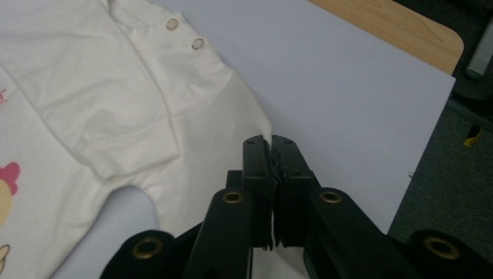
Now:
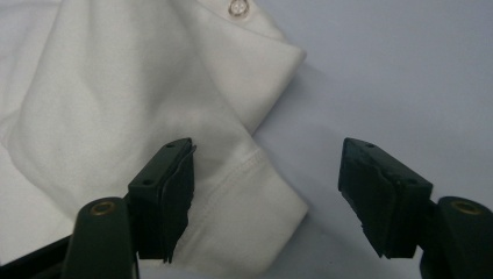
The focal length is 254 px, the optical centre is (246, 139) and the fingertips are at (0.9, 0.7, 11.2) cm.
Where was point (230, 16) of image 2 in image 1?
[192, 49]
